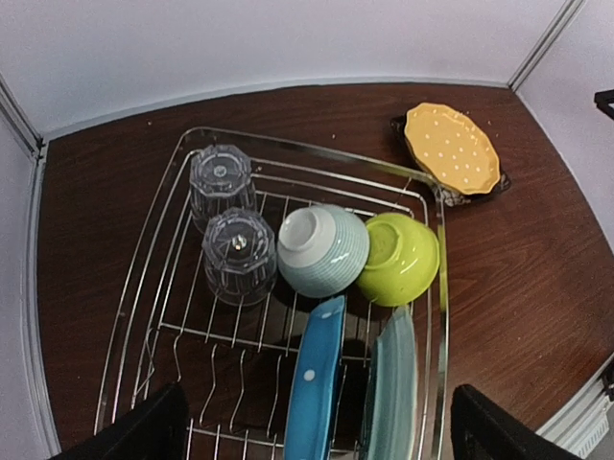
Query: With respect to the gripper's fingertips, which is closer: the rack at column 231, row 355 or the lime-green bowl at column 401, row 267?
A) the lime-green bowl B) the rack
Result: A
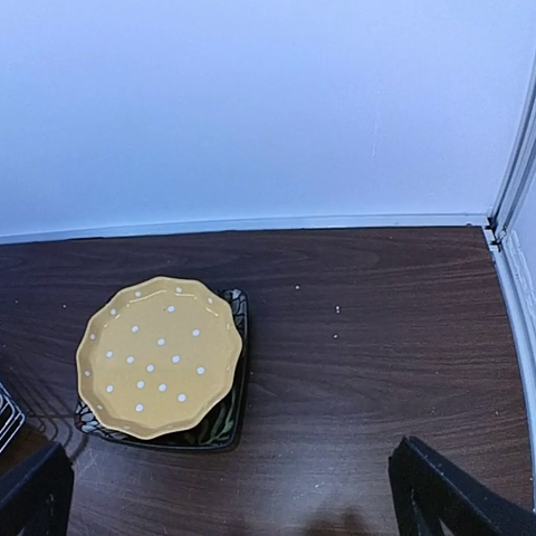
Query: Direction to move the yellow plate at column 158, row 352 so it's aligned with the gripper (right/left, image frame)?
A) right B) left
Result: A
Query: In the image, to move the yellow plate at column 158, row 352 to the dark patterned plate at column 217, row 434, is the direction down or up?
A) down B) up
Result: A
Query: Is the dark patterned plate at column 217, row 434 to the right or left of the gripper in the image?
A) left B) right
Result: A
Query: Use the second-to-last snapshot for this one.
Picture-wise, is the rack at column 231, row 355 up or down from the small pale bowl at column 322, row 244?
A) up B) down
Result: B
